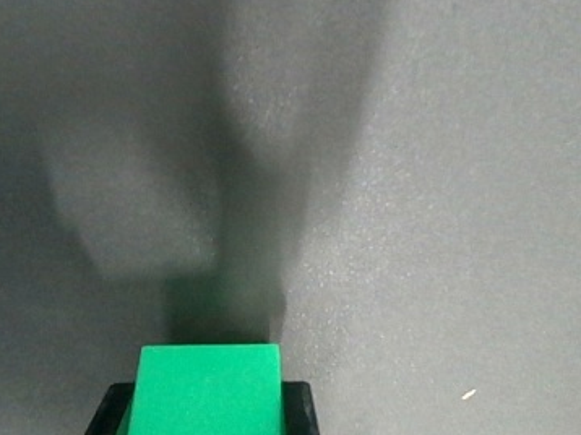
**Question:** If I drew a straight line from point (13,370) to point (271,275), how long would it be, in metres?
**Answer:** roughly 0.074 metres

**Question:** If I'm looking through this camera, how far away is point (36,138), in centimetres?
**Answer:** roughly 12.7 centimetres

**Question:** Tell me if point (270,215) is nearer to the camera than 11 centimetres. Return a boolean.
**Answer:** false

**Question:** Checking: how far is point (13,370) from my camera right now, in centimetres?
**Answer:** roughly 16.3 centimetres

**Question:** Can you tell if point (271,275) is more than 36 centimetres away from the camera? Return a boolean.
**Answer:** false

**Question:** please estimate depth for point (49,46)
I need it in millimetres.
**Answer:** roughly 117 millimetres

